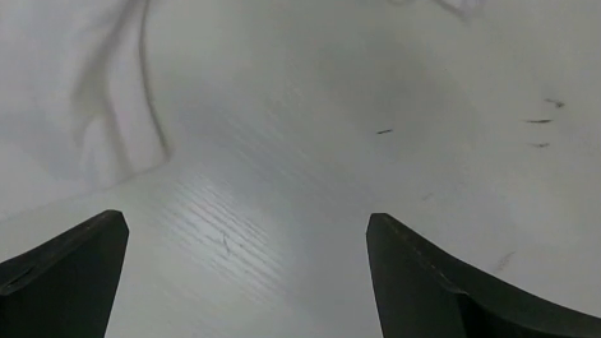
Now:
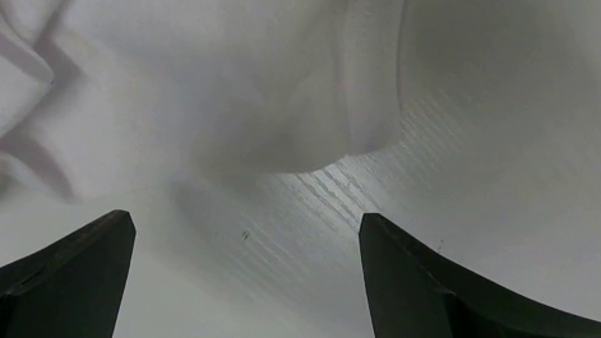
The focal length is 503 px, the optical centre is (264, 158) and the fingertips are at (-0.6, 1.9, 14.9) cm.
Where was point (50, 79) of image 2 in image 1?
out of view
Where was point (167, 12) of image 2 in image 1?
out of view
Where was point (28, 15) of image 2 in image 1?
out of view
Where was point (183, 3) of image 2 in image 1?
[5, 88]
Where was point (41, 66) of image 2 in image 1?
out of view
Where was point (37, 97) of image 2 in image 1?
out of view
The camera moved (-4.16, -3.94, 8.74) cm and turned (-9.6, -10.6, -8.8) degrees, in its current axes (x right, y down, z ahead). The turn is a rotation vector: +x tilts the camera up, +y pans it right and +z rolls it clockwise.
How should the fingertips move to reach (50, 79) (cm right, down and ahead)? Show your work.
Same point in image 1: out of view, so can't triangulate
Estimated depth ≈ 14.7 cm
Right of the camera = (x − centre x) × depth / focal length = (50 − 264) × 14.7 / 503 = -6.3 cm
Down from the camera = (y − centre y) × depth / focal length = (79 − 158) × 14.7 / 503 = -2.3 cm
Offset = (right, down, depth) − fingertips = (-6.3, -2.3, 14.7) − (-0.6, 1.9, 14.9) = (-5.7, -4.2, -0.2) cm
Is that point where the fingertips would close? no
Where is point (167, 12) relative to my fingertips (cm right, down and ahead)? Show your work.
Same point in image 1: out of view, so can't triangulate
Estimated depth ≈ 14.0 cm
Right of the camera = (x − centre x) × depth / focal length = (167 − 264) × 14.0 / 503 = -2.7 cm
Down from the camera = (y − centre y) × depth / focal length = (12 − 158) × 14.0 / 503 = -4.1 cm
Offset = (right, down, depth) − fingertips = (-2.7, -4.1, 14.0) − (-0.6, 1.9, 14.9) = (-2.1, -6.0, -0.9) cm
Is that point where the fingertips would close? no
